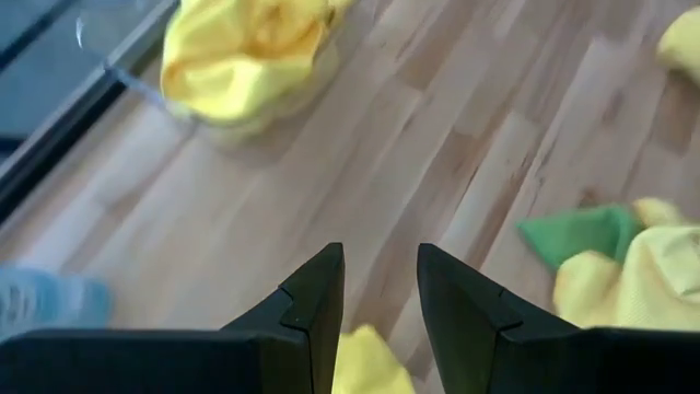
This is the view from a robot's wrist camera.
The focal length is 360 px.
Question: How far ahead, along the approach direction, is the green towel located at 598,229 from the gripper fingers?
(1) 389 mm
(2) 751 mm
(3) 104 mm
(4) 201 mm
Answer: 4

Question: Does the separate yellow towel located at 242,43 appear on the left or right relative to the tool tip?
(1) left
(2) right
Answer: 1

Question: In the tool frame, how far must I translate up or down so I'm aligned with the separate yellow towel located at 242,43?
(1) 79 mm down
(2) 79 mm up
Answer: 2

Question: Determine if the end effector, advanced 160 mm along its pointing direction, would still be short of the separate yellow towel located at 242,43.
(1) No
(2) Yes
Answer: 2

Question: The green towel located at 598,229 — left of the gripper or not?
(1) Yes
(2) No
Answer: 2

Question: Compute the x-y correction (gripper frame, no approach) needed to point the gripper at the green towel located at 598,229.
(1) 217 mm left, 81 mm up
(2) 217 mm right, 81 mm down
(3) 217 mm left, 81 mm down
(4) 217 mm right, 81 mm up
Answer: 2

